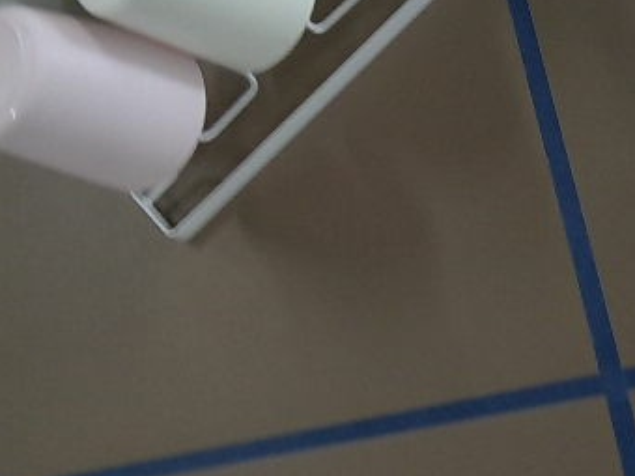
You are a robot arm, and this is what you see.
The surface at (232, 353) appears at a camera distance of 0.458 m.
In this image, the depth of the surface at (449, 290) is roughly 0.424 m.
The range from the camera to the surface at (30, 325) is 0.505 m.
